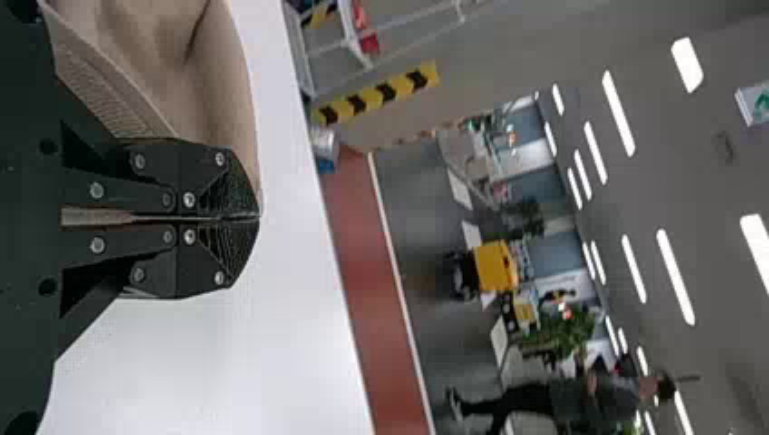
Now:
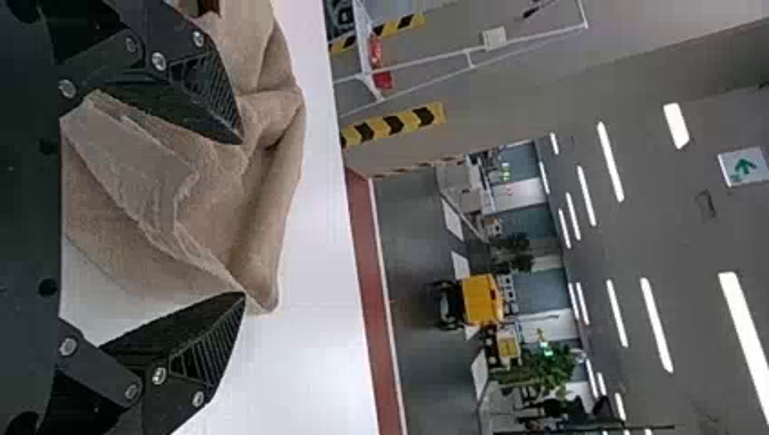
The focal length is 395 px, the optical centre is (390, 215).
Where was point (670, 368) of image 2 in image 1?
[692, 320]
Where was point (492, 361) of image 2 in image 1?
[510, 327]
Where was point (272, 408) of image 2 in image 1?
[210, 417]
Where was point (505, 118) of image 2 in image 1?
[503, 74]
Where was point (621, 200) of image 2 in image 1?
[631, 153]
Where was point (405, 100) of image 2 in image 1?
[395, 64]
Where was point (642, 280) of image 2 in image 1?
[659, 232]
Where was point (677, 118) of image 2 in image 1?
[688, 57]
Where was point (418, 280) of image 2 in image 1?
[429, 252]
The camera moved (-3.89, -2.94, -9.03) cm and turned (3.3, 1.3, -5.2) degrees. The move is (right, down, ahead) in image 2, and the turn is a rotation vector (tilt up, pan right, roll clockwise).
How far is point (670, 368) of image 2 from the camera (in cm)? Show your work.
In image 1: (692, 320)
Lens distortion: small
Without the rotation = (692, 320) rotated by (-3.3, -1.3, 5.2) degrees = (672, 370)
Parallax in x = 672 − 670 = 2 px, too small to triangulate
Estimated depth ≈ 521.8 cm
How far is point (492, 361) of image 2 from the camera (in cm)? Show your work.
In image 1: (510, 327)
Lens distortion: small
Without the rotation = (510, 327) rotated by (-3.3, -1.3, 5.2) degrees = (491, 361)
Parallax in x = 491 − 492 = -1 px, too small to triangulate
Estimated depth ≈ 821.7 cm
